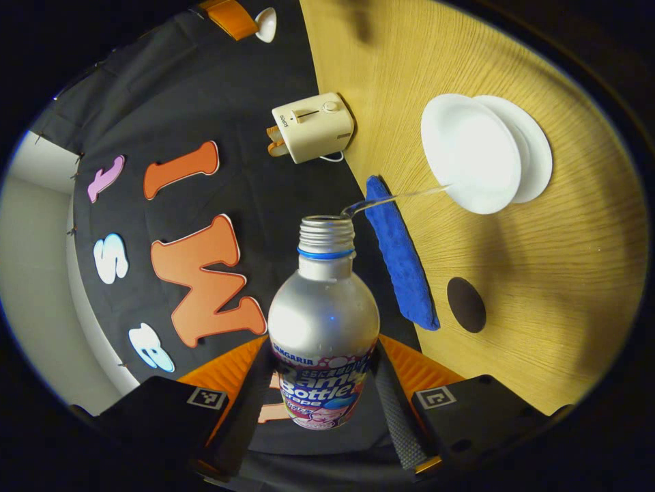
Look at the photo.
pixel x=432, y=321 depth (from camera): 0.354 m
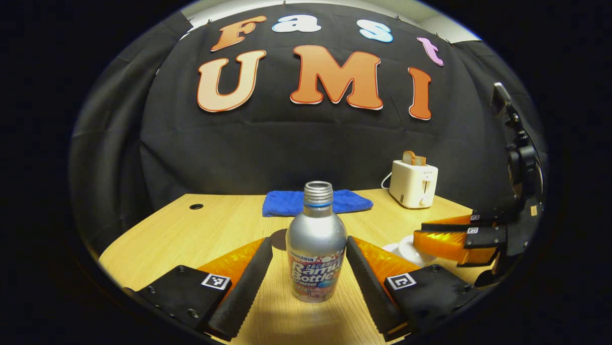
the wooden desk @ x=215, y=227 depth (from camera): 0.311 m
